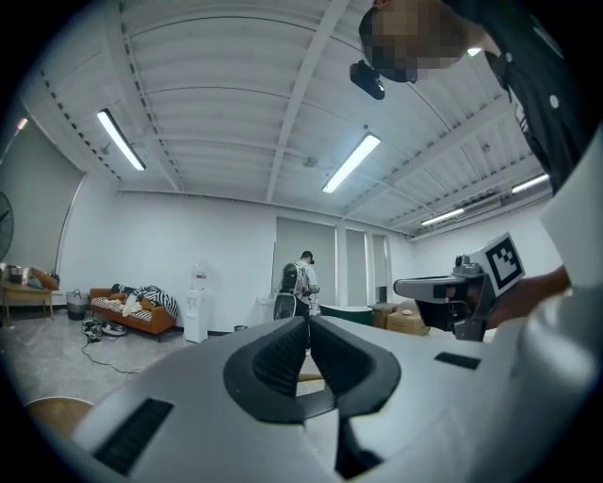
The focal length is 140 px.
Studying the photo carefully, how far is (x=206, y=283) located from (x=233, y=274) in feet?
1.62

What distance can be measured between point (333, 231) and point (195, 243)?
305.0cm

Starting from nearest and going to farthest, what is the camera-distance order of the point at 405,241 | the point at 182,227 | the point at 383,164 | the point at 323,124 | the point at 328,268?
1. the point at 323,124
2. the point at 383,164
3. the point at 182,227
4. the point at 328,268
5. the point at 405,241

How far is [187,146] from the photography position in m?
1.50

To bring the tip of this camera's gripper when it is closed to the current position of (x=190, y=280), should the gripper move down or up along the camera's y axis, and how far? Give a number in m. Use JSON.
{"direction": "down", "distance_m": 0.582}

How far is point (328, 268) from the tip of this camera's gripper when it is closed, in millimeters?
3248

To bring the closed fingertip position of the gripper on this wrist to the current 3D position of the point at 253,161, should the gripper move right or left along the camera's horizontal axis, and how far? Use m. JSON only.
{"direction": "left", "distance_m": 0.765}

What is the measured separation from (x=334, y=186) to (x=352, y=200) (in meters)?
1.12

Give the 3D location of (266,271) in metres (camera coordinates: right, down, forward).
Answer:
(-0.712, 0.560, 2.684)

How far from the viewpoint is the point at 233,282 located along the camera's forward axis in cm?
241.4

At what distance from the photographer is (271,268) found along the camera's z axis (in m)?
2.74

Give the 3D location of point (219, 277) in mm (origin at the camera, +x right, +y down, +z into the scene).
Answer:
(-1532, 647, 2340)

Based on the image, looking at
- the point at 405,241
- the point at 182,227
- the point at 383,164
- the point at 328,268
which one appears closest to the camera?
the point at 383,164

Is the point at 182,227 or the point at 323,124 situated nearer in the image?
the point at 323,124

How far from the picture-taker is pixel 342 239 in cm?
345.6

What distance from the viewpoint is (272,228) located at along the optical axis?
9.569 ft

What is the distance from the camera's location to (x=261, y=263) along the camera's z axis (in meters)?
2.68

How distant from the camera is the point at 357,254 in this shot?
141.02 inches

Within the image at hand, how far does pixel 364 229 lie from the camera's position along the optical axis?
3783 mm

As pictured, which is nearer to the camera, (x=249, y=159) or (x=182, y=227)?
(x=249, y=159)

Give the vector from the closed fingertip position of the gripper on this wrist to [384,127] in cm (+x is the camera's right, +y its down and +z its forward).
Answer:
(97.8, -143.2, 117.2)

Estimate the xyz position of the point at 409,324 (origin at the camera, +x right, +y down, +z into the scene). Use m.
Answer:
(1.797, 1.375, 1.860)

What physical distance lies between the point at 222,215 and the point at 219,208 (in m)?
0.17

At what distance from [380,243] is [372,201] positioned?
1.82 meters

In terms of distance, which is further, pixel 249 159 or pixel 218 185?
pixel 218 185

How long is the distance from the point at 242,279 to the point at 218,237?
0.94 m

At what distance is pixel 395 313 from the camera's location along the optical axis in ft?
7.59
